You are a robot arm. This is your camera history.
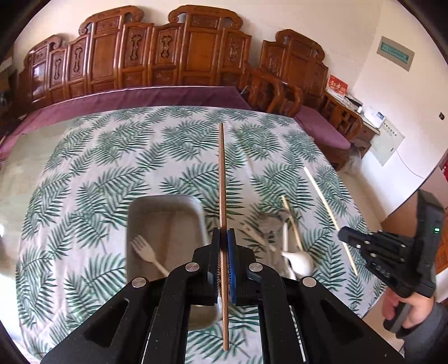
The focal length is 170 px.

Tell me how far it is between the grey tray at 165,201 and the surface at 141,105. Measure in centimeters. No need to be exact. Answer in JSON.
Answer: {"value_cm": 75}
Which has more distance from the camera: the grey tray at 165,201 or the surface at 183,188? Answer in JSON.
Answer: {"value": "surface at 183,188"}
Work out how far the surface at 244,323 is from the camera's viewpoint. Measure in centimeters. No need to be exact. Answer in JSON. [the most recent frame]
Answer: {"value_cm": 22}
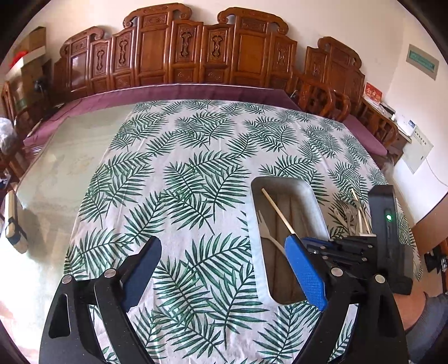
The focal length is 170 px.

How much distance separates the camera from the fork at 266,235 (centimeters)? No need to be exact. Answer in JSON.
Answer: {"value_cm": 27}
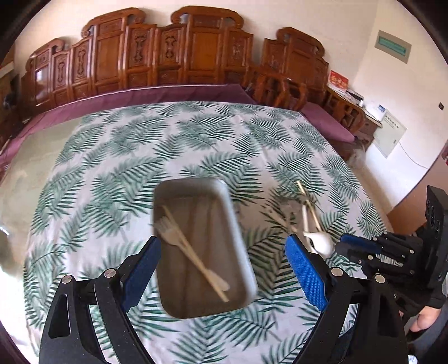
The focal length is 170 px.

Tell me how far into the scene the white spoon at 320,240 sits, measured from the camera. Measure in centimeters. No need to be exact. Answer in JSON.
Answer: {"value_cm": 29}
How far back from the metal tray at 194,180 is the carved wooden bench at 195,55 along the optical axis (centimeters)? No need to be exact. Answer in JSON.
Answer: {"value_cm": 64}
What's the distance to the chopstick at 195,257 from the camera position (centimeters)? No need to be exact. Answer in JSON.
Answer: {"value_cm": 25}
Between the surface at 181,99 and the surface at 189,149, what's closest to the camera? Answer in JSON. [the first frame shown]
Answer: {"value": "surface at 189,149"}
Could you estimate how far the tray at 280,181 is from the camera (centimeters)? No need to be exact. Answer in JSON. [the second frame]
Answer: {"value_cm": 30}
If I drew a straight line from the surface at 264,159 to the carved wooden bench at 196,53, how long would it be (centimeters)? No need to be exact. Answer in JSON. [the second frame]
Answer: {"value_cm": 106}
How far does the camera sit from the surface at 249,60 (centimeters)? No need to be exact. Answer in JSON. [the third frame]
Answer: {"value_cm": 101}
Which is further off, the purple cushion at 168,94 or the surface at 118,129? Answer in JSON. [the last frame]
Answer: {"value": "purple cushion at 168,94"}
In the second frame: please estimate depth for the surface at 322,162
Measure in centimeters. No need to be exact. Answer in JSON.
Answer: {"value_cm": 44}
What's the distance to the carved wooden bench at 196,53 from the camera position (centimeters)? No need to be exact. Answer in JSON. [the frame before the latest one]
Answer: {"value_cm": 91}
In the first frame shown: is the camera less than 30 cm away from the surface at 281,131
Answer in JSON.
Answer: {"value": false}
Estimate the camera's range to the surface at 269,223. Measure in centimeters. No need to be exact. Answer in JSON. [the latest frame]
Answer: {"value_cm": 32}
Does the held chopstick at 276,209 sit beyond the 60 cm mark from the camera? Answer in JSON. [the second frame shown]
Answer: {"value": false}
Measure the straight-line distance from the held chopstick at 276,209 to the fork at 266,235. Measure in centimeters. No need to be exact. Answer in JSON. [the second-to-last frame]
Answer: {"value_cm": 6}
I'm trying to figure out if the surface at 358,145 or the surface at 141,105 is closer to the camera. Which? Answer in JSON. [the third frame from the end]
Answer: {"value": "surface at 141,105"}
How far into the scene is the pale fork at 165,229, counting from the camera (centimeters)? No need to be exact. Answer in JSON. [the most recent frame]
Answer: {"value_cm": 25}
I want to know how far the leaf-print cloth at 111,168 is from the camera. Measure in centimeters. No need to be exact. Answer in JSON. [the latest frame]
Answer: {"value_cm": 34}
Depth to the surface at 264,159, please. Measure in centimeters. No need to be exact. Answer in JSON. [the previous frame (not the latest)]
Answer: {"value_cm": 40}
